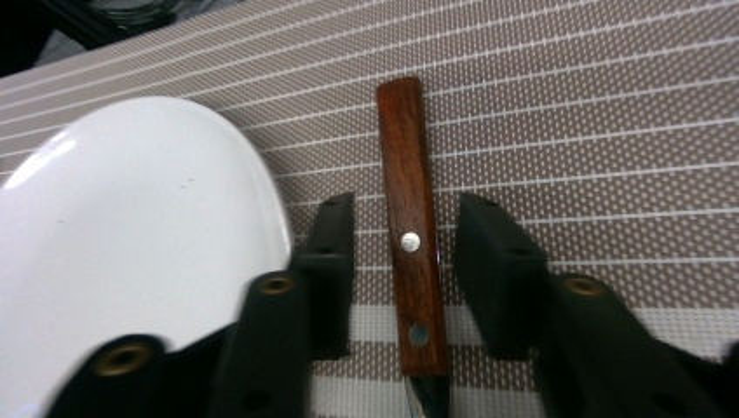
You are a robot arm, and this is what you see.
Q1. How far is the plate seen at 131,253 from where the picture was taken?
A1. Its depth is about 16.4 centimeters.

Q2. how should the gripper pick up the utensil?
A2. close the fingers on the handle's long sides

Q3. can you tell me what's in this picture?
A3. a black gripper is positioned around the riveted brown handle of a utensil lying on a striped, patterned mat, with a white plate on the left.

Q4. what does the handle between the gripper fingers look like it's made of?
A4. dark reddish-brown wood

